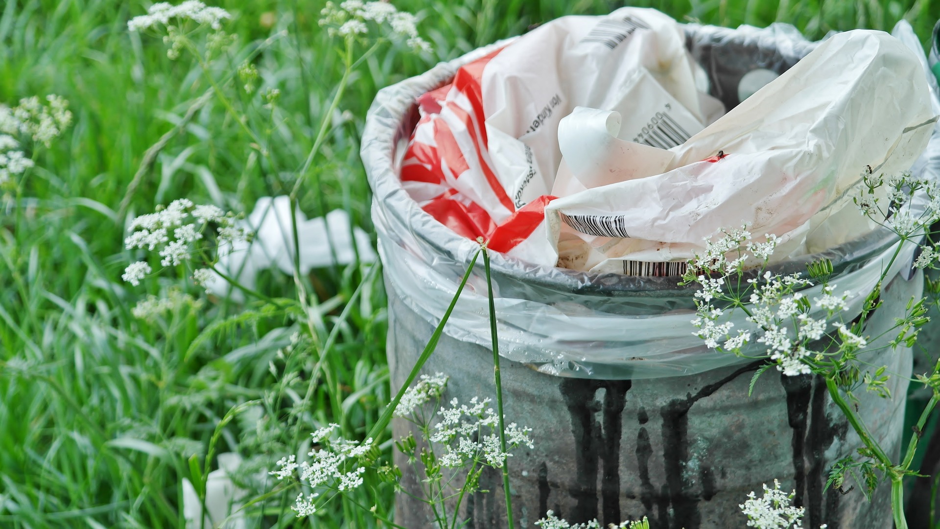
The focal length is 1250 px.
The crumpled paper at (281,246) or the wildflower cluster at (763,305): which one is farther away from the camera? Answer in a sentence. Of the crumpled paper at (281,246) and the wildflower cluster at (763,305), the more remote from the camera is the crumpled paper.
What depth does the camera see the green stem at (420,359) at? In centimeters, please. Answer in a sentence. The green stem at (420,359) is at a depth of 74 centimeters.
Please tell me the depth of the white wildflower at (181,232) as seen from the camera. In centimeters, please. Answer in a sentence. The depth of the white wildflower at (181,232) is 85 centimeters.
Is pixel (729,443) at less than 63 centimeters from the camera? No.
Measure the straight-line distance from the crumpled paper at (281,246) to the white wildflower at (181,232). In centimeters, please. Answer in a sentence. A string stretched from the crumpled paper at (281,246) to the white wildflower at (181,232) would measure 45 centimeters.
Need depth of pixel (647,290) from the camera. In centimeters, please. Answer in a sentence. From the viewpoint of this photo, pixel (647,290) is 76 centimeters away.
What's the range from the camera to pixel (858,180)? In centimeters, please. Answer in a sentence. The camera sees pixel (858,180) at a depth of 78 centimeters.
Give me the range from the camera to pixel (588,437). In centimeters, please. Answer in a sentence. The distance from the camera to pixel (588,437) is 81 centimeters.
